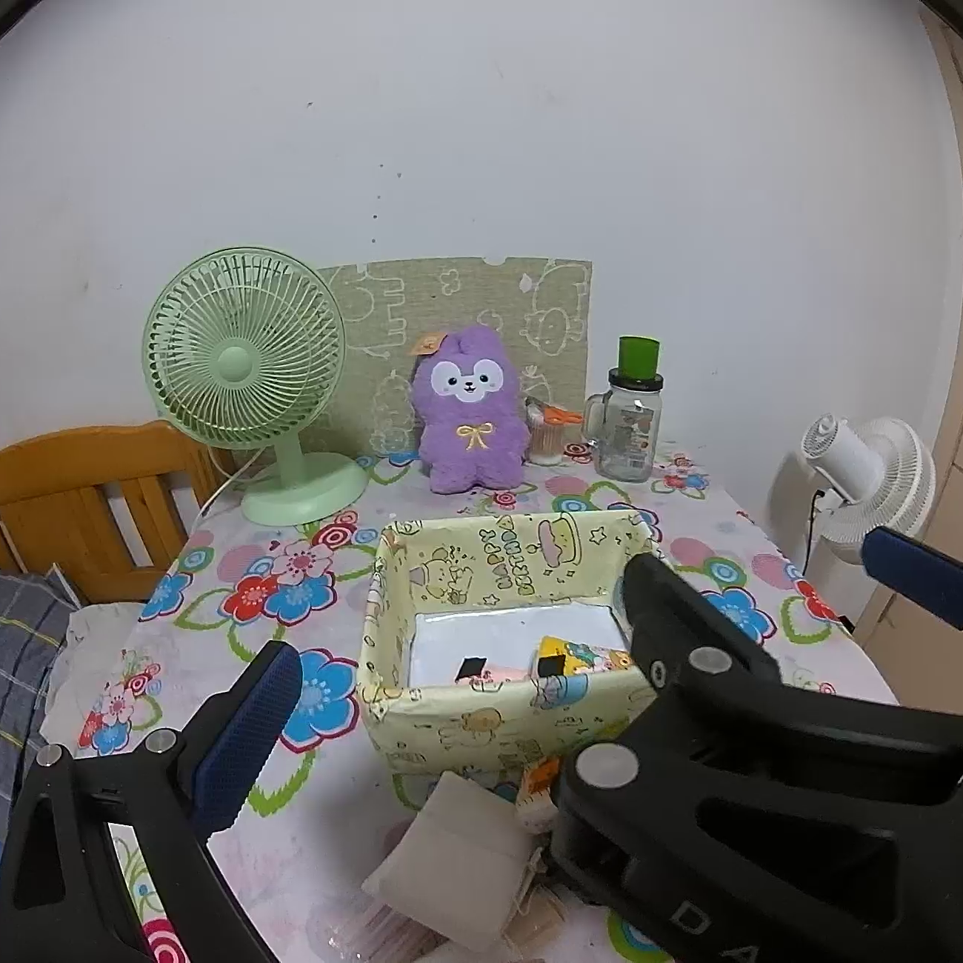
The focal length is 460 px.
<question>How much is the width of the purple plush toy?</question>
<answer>about 5.0 in</answer>
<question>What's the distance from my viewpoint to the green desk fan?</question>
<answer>about 14.1 in</answer>
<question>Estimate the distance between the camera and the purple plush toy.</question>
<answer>about 21.4 in</answer>
